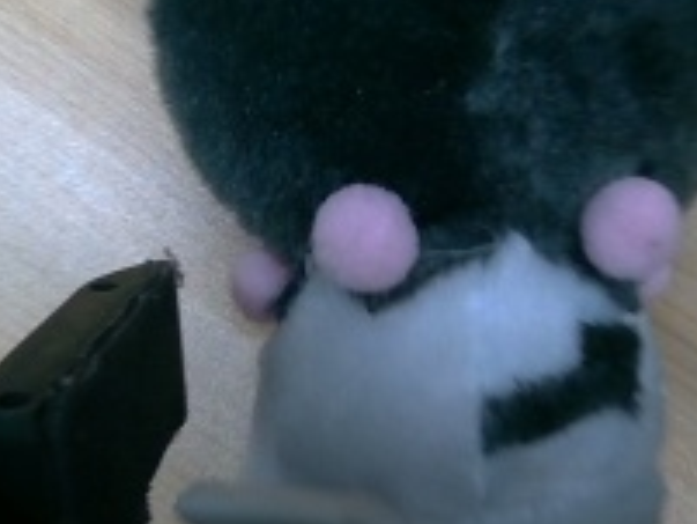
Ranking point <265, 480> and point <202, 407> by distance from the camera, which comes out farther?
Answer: point <202, 407>
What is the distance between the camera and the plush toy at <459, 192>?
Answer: around 0.074 metres
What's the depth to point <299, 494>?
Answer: around 0.069 metres
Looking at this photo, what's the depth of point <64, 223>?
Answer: around 0.129 metres
